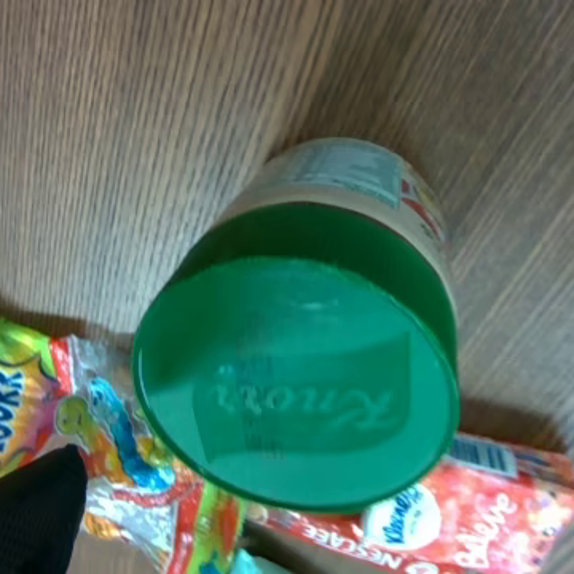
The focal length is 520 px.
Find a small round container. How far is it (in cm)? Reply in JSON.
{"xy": [294, 351], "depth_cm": 9.4}
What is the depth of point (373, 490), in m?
0.109
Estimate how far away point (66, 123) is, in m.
0.170
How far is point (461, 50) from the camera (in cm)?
14.2
